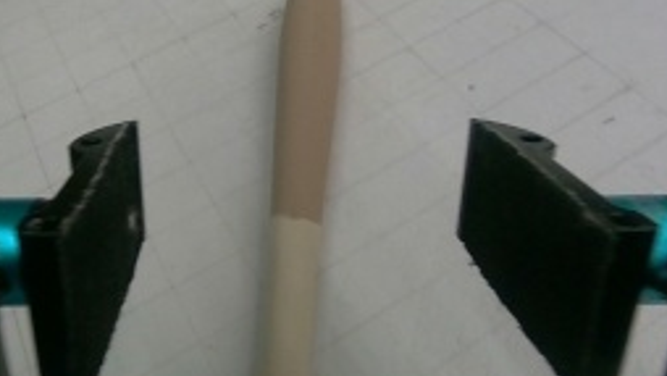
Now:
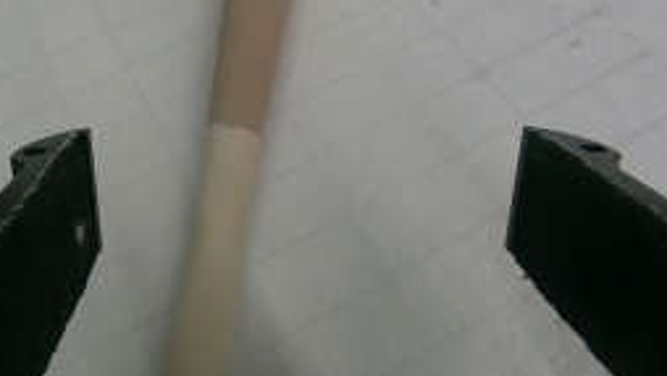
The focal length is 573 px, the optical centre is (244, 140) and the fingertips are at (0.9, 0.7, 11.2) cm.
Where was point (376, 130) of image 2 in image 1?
[428, 212]
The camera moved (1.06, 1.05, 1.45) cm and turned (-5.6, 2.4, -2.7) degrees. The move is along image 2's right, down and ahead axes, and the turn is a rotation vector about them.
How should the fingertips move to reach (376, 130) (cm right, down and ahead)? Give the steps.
Same point in image 1: (428, 212)
Lens distortion: small
With the camera's turn undone = (428, 212) rotated by (5.6, -2.4, 2.7) degrees = (398, 163)
Disparity in y = 163 - 130 = 33 px
Pixels from centre = 163 - 140 = 23 px
Depth = (focal length · move down - pixels from centre · move ahead) / disparity = (573 · 1.05 - 23 · 1.45) / 33 = (601.65 - 33.35) / 33 = 568.3 / 33 = 17.2 cm
Right of the camera = (x - centre x) · depth / focal length = (376 - 244) · 17.2 / 573 = 4.0 cm
Down from the camera = (y - centre y) · depth / focal length = (130 - 140) · 17.2 / 573 = -0.3 cm
Offset = (right, down, depth) - fingertips = (4.0, -0.3, 17.2) - (0.9, 0.7, 11.2) = (3.1, -1.0, 6.0) cm
Is that point where the fingertips would close? no
